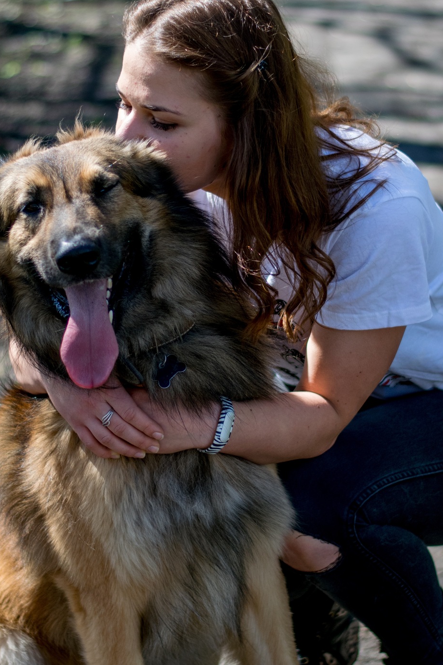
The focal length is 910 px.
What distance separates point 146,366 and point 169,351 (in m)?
0.07

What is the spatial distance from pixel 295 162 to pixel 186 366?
60 cm

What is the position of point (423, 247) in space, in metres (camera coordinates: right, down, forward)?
(0.51, -0.21, 2.29)

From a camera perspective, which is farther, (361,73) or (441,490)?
(361,73)

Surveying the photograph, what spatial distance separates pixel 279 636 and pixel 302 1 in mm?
5912

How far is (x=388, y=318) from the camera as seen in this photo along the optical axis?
224 cm

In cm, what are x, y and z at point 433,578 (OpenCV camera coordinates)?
(56, 65, 248)

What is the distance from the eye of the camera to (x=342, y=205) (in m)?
2.29

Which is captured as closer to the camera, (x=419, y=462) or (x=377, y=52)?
(x=419, y=462)

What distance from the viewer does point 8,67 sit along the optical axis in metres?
6.60

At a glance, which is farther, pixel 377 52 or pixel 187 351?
pixel 377 52

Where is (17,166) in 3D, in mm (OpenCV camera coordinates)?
(-551, -449, 2453)

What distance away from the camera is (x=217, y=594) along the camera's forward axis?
2.44 meters

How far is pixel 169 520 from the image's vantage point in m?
2.34

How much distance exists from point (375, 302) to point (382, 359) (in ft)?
0.55

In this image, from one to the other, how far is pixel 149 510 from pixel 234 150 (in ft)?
3.08

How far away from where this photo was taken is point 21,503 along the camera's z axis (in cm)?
248

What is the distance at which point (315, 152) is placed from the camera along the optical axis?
2.33 meters

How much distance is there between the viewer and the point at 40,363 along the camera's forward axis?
2480 millimetres

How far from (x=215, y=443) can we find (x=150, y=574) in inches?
14.2

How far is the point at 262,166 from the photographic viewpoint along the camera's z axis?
229cm
